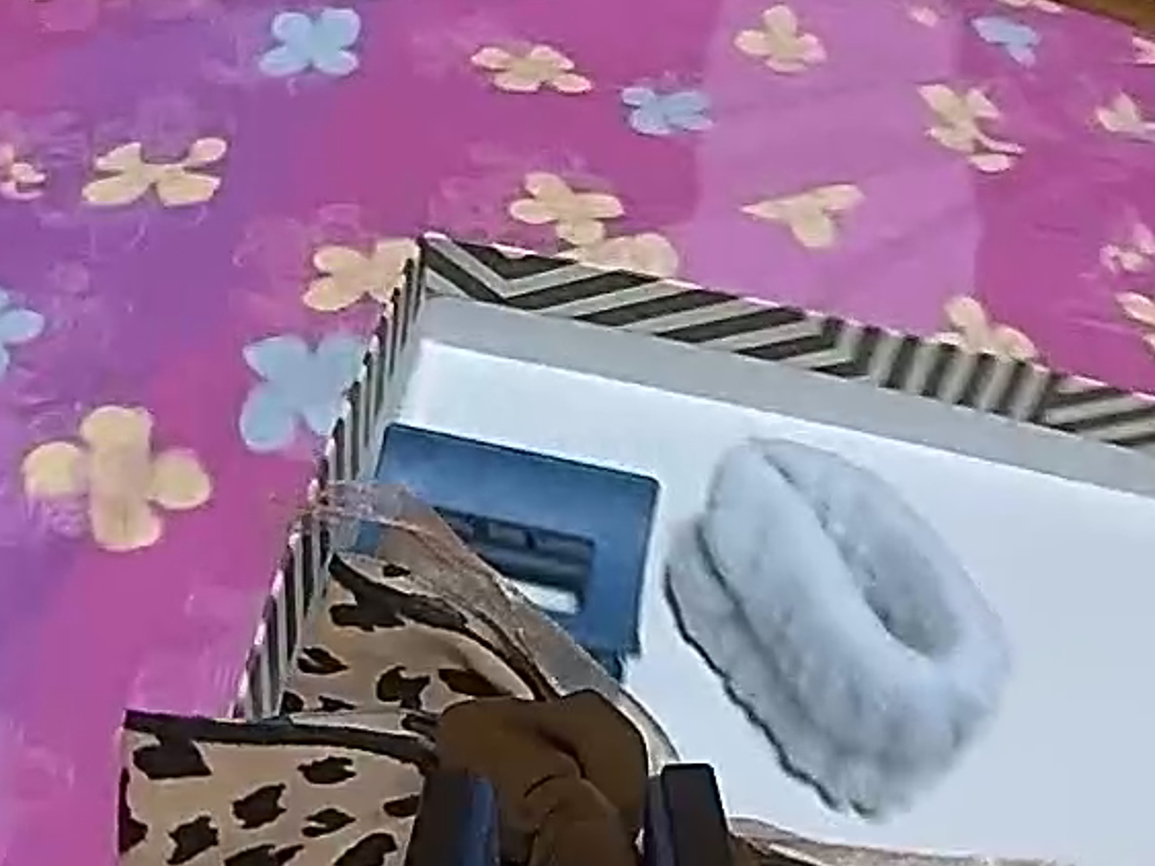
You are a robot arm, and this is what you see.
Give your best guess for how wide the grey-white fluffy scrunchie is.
~0.056 m
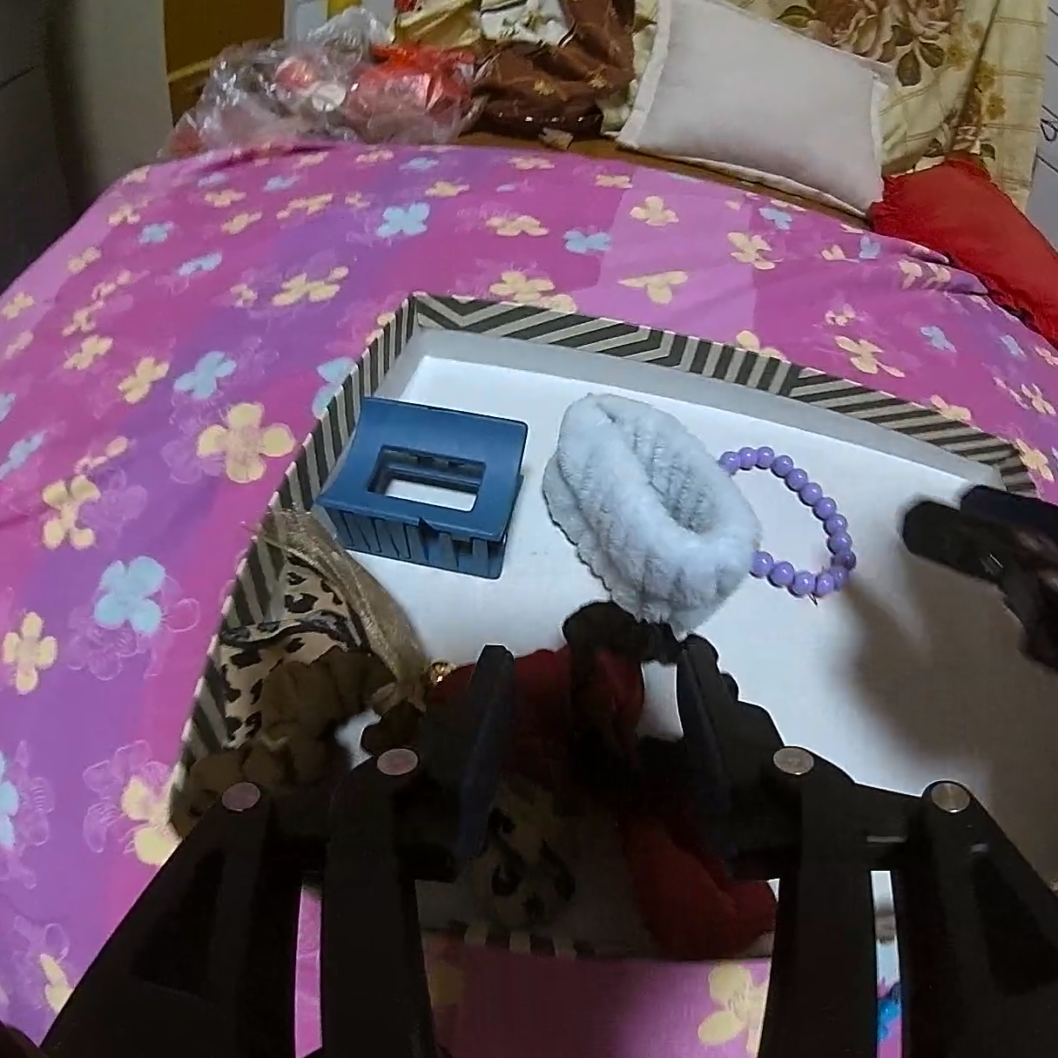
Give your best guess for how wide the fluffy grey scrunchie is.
~0.056 m
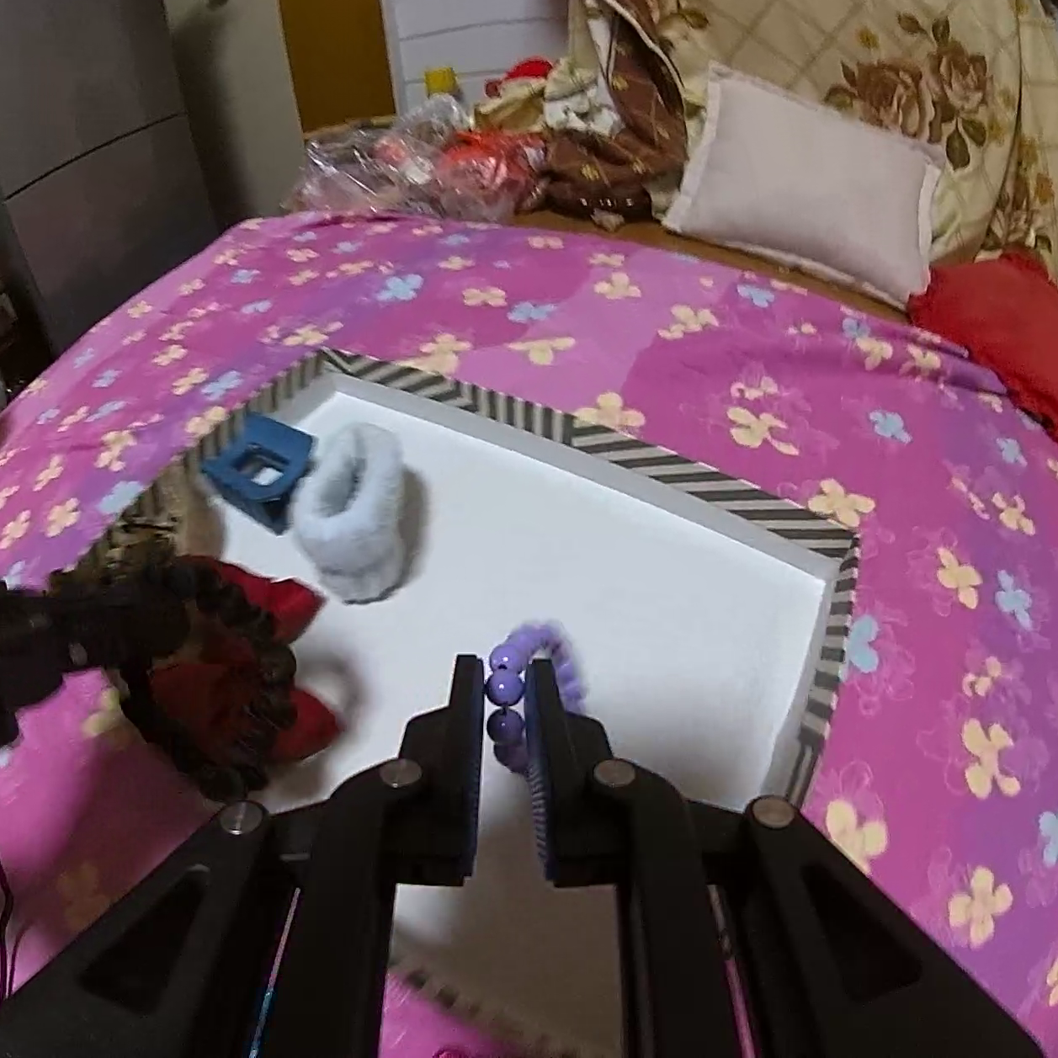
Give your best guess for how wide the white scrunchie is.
~0.045 m
